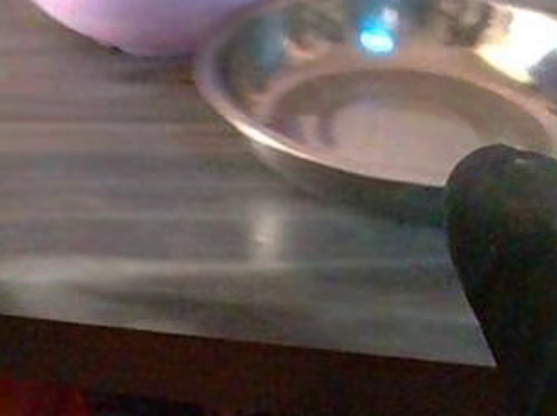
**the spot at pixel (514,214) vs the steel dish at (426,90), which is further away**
steel dish at (426,90)

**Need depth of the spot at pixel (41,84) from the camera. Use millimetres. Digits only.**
290

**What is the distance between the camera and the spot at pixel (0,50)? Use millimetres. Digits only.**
310

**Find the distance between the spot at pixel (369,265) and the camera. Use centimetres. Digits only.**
21.9

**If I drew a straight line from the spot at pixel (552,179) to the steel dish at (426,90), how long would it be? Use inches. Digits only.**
7.7

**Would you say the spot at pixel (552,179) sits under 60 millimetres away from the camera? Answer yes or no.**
No.

